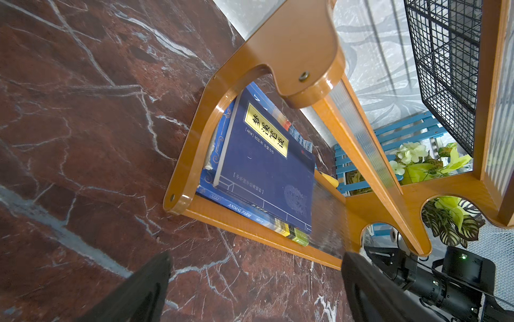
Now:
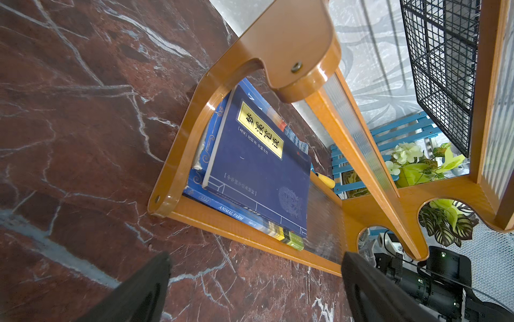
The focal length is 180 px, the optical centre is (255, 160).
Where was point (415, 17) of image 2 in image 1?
[419, 16]
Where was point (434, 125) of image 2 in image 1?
[439, 124]
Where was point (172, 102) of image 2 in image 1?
[178, 102]
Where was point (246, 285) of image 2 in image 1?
[250, 279]
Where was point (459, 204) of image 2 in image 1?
[465, 205]
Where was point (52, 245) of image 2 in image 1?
[68, 234]
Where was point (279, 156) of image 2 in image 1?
[285, 155]
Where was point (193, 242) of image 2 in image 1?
[199, 236]
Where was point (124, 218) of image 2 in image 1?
[133, 211]
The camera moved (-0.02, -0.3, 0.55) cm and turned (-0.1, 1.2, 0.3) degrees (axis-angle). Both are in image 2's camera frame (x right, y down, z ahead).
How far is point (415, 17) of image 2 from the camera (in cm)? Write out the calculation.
In image 1: (419, 16)
Lens distortion: small, but non-square pixels can throw off triangulation
Estimated depth ≈ 30.5 cm
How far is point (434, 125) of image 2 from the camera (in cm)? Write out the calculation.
In image 1: (439, 124)
Lens distortion: small
With the camera's turn undone = (439, 124) rotated by (0.1, -1.2, -0.3) degrees = (431, 123)
Shift in x = 431 - 434 = -3 px, too small to triangulate
Estimated depth ≈ 50.0 cm
